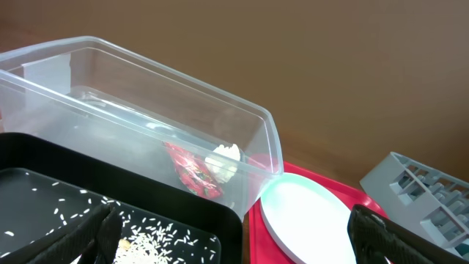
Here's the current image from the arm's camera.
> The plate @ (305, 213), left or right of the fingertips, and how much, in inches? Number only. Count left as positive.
-4.4
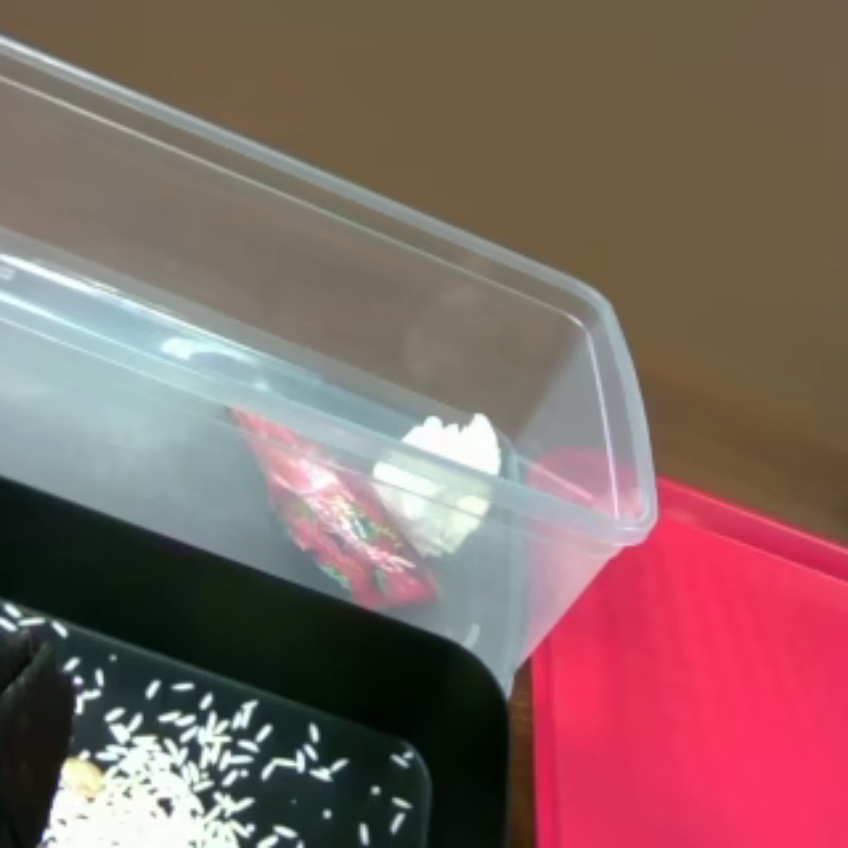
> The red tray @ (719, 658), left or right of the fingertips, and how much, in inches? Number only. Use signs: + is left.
-4.2
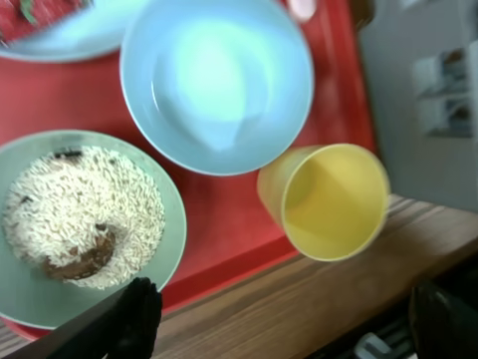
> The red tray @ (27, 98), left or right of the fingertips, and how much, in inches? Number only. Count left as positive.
6.3
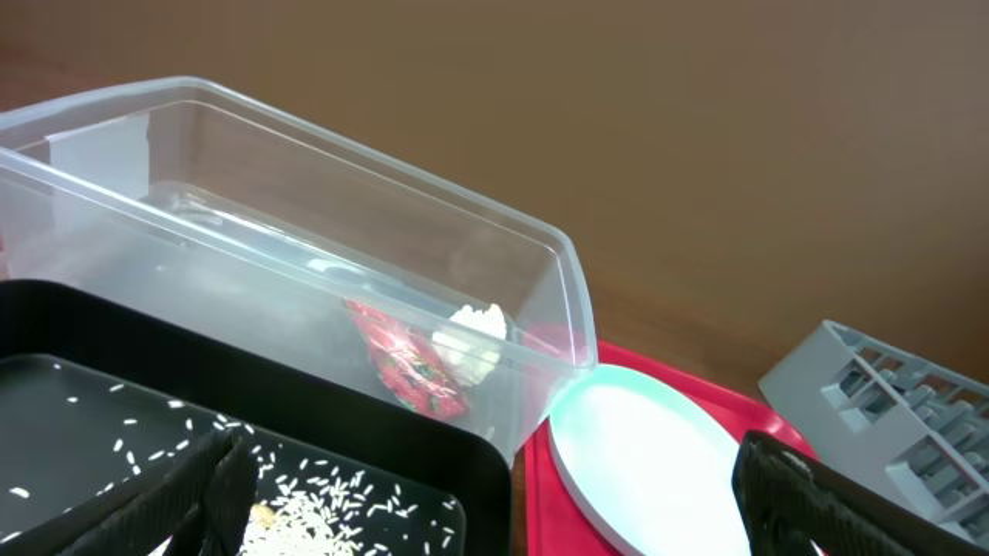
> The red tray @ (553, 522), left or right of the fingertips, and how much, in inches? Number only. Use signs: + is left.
-1.4
